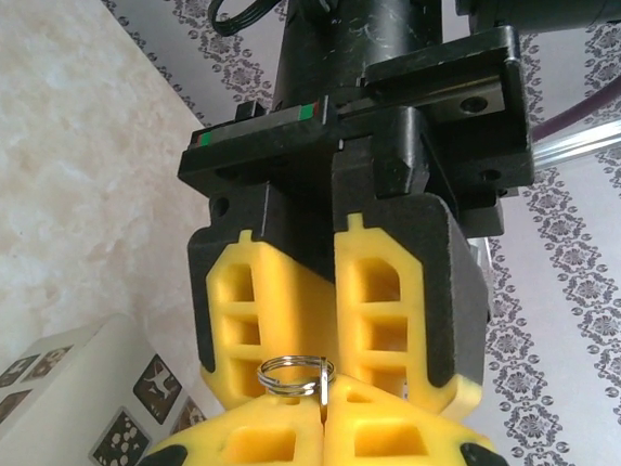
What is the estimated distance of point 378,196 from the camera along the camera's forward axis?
0.089 meters

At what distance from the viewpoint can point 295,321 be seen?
112 millimetres

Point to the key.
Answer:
[324, 387]

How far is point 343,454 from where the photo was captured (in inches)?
2.41

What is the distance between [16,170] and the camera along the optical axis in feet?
1.182

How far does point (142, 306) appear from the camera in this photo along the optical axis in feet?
1.465

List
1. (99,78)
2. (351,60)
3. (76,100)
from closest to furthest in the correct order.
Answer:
(351,60) → (76,100) → (99,78)

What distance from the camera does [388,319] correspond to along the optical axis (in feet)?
0.292

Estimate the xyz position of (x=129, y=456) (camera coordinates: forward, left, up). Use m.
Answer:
(0.281, 0.121, -0.149)

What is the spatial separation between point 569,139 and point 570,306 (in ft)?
0.937

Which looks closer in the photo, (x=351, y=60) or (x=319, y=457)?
(x=319, y=457)

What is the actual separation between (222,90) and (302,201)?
63.9cm

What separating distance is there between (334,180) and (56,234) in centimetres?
36.4

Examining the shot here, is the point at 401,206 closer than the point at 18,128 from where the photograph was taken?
Yes

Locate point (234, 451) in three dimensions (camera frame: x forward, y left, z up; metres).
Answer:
(0.069, 0.012, -0.035)

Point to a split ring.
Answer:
[290,375]

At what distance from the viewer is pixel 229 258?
109 millimetres

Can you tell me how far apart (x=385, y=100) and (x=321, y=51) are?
32 mm

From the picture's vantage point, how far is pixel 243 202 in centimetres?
11.4
